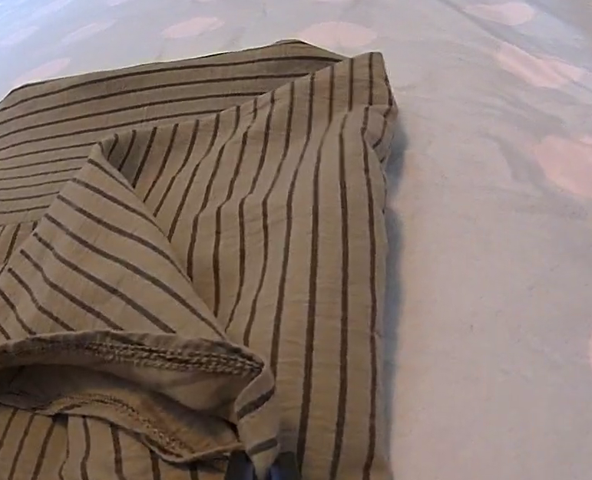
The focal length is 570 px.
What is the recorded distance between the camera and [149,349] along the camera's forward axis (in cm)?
16.1

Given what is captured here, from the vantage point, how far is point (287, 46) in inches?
13.88

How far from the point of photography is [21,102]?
0.374 m

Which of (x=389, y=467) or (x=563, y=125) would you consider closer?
(x=389, y=467)

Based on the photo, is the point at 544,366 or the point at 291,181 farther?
the point at 291,181

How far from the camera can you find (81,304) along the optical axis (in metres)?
0.192

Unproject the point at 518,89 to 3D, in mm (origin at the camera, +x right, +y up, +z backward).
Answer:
(158, 111, -382)

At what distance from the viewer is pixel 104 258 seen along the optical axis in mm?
209

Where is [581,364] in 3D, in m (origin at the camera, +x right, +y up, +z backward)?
(0.111, -0.044, -0.199)

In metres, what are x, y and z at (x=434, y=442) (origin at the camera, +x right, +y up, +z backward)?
(0.048, -0.068, -0.185)

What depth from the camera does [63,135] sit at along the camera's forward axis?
35.6 centimetres

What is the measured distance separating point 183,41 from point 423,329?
1.467 ft

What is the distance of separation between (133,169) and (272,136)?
81 mm

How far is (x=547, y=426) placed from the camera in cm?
18.1

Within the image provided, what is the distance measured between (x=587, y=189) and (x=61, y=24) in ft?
2.470

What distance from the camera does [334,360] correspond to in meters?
0.188

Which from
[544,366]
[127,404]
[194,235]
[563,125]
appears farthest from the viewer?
[563,125]

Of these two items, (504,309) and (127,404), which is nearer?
(127,404)

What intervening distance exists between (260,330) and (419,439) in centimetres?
6.7

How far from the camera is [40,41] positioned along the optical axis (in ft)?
2.343

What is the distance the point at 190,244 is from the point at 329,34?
34.2cm

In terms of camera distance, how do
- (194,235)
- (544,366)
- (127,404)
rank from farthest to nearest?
(194,235) > (544,366) > (127,404)

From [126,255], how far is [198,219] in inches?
2.10
